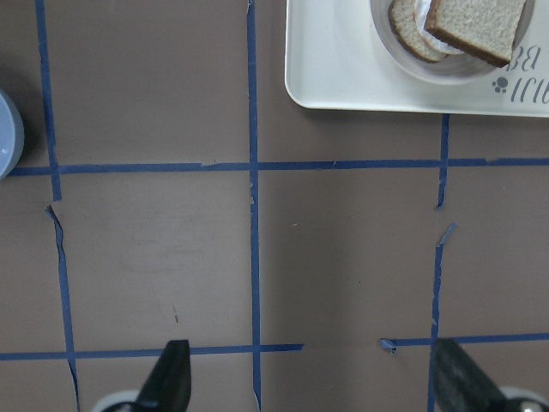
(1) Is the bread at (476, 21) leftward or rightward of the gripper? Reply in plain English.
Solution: Hmm, right.
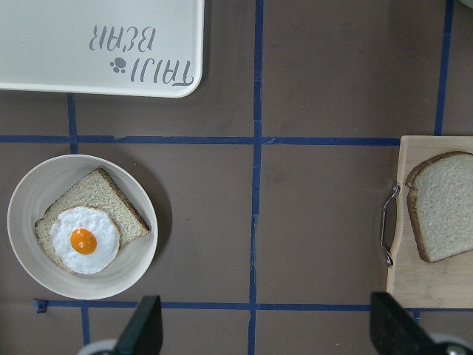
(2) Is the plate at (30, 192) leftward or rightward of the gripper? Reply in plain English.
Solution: Hmm, left.
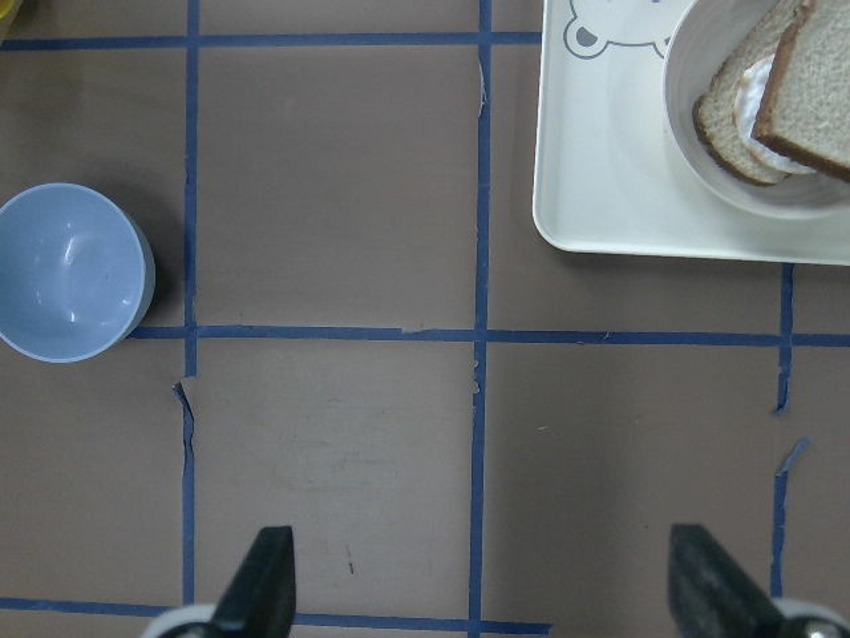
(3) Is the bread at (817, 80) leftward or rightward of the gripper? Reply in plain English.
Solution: Hmm, right.
